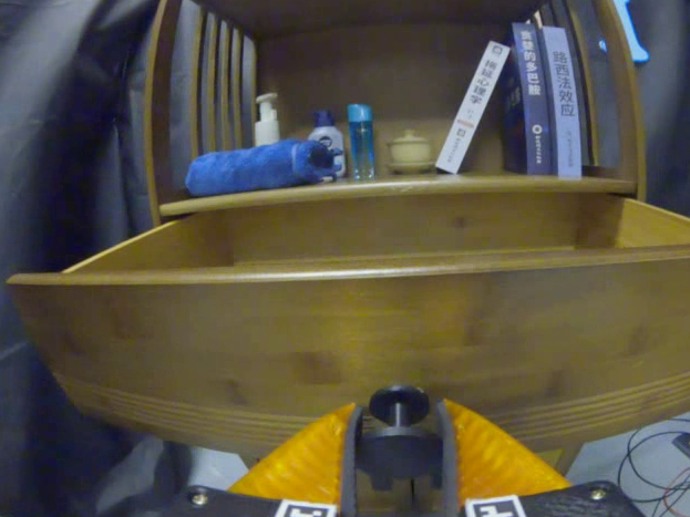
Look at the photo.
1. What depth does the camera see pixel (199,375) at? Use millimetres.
Roughly 162 mm from the viewpoint.
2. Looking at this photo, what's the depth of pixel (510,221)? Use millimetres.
410 mm, roughly.
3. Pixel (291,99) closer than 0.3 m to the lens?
No.
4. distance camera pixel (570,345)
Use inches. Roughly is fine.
Looks like 5 in.
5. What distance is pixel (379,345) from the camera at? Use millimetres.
I'd estimate 142 mm.
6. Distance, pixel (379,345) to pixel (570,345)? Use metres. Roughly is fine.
About 0.08 m apart.
